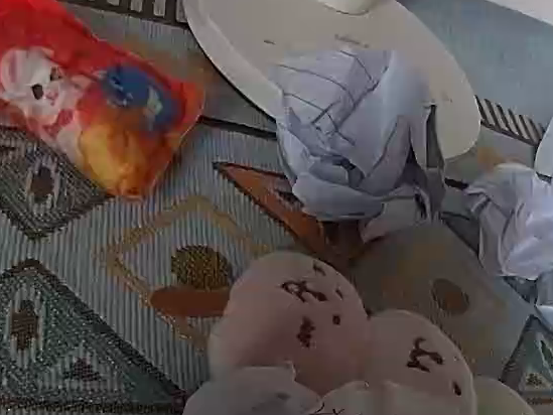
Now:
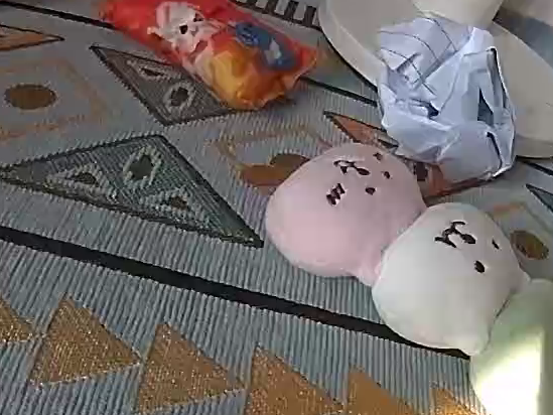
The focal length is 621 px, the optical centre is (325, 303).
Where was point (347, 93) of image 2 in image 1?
[233, 125]
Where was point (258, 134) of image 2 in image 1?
[147, 224]
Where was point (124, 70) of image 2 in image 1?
out of view
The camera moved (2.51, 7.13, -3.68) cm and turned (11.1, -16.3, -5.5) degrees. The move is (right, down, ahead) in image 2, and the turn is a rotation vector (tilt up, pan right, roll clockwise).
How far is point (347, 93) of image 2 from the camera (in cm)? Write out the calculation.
In image 1: (233, 125)
Lens distortion: too large to triangulate
Estimated depth ≈ 26.2 cm
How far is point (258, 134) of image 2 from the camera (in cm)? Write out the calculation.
In image 1: (147, 224)
Lens distortion: too large to triangulate
Estimated depth ≈ 22.0 cm
